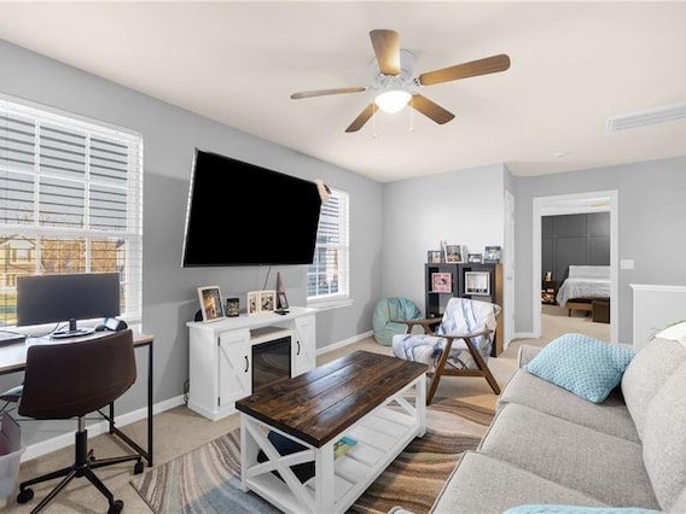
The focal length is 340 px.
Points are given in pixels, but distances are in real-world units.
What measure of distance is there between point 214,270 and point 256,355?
0.86 metres

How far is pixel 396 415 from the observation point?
94.0 inches

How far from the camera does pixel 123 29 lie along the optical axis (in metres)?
1.79

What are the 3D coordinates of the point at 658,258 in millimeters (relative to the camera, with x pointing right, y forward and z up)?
(3941, 4412, -22)

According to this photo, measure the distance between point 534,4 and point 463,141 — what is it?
1.96 m

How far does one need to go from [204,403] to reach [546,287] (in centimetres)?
794

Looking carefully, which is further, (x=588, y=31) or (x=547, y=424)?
(x=588, y=31)

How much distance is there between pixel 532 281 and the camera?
5122mm

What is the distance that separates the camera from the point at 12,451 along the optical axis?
1614mm

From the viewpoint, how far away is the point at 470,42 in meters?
1.96

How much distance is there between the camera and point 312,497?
153 cm

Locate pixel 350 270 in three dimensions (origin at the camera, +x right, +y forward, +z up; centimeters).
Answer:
(10, 478, -20)

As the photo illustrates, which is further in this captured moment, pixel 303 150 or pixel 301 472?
pixel 303 150

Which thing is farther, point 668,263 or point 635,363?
point 668,263

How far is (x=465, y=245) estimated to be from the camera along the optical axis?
15.5 ft

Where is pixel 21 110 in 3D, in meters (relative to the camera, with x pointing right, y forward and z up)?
(-1.97, 1.95, 0.90)

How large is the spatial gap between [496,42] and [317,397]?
2.24 metres

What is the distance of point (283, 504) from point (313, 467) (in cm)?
22

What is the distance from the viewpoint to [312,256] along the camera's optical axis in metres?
3.70

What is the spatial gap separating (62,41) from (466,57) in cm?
240

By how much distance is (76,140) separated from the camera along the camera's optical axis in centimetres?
218

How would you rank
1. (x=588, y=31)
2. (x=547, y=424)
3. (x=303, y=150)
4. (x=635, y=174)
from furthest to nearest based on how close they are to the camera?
1. (x=635, y=174)
2. (x=303, y=150)
3. (x=588, y=31)
4. (x=547, y=424)

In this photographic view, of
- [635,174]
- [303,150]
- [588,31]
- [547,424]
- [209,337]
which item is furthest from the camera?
[635,174]
